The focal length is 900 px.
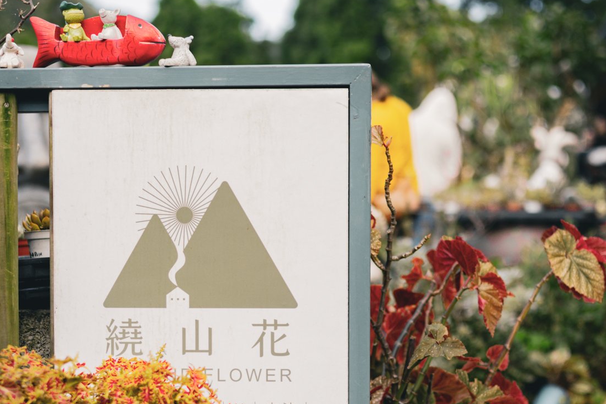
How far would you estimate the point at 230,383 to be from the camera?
2.27 m

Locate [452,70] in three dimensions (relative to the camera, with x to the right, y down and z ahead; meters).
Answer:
(2.40, -2.11, 14.70)

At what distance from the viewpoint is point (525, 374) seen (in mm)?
5923

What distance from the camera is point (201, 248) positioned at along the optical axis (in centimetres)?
227

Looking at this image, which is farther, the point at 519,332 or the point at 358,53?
the point at 358,53

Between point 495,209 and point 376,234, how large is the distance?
5859 millimetres

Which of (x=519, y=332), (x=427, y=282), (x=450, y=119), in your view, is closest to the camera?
(x=427, y=282)

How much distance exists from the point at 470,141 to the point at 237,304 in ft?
38.7

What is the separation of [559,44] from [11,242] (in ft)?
48.0

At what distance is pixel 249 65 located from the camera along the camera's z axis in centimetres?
222

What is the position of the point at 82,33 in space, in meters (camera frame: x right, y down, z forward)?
(-0.61, -0.46, 2.53)

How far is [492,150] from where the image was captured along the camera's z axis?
44.1ft

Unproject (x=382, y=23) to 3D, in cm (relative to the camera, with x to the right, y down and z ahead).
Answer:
(342, -762, 3937)

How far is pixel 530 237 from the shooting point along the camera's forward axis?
26.4 ft

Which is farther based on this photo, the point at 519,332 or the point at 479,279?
the point at 519,332

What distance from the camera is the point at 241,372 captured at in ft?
7.44

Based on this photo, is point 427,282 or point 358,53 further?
point 358,53

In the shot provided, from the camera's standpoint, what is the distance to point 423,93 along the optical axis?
2205cm

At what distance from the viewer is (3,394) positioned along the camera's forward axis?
1.96 m

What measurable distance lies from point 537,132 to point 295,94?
429 inches

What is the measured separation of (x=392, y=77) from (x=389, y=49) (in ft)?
10.6

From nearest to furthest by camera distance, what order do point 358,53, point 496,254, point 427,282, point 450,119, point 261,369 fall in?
1. point 261,369
2. point 427,282
3. point 496,254
4. point 450,119
5. point 358,53

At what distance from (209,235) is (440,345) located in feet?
2.28
